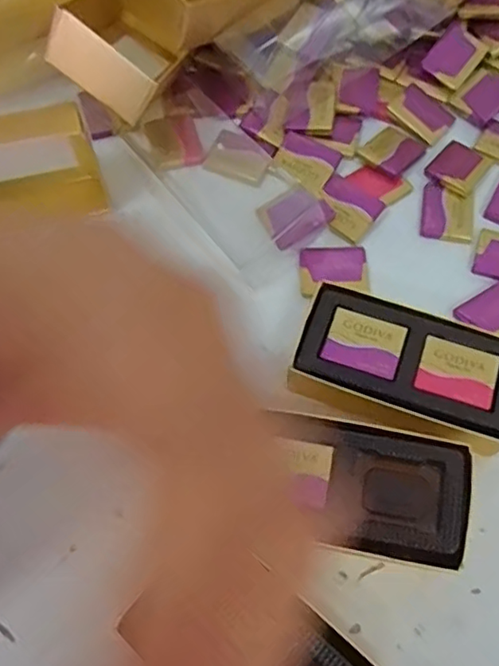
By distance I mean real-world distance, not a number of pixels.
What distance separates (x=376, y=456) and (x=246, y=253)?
15.2 cm

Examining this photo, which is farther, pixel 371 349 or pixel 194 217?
pixel 194 217

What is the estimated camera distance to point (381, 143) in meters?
0.39

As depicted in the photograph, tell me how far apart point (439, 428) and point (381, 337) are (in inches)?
2.18

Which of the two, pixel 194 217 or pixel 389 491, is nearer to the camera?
pixel 389 491

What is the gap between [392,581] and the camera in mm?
272

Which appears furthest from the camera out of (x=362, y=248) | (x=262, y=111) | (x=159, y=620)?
(x=262, y=111)

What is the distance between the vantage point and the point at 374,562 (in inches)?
10.85

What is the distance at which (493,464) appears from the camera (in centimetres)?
29.3

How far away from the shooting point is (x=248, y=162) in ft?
1.29

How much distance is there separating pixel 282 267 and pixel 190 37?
0.482 ft

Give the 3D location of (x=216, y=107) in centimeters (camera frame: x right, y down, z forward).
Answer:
(-2.0, -14.9, 41.3)

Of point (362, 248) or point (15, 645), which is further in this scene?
point (362, 248)

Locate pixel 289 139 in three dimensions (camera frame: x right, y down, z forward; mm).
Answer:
(28, -125, 397)

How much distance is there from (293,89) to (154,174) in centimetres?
11.0

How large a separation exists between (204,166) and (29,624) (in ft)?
0.92

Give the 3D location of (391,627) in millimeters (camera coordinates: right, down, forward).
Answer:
(67, 139, 261)

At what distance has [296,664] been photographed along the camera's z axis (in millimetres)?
237

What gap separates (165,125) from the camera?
0.41 meters

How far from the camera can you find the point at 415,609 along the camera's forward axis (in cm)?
26.5

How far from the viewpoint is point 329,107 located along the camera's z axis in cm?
39.9

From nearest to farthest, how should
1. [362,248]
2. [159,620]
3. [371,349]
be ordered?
[159,620] → [371,349] → [362,248]

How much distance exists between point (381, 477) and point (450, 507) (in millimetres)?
34
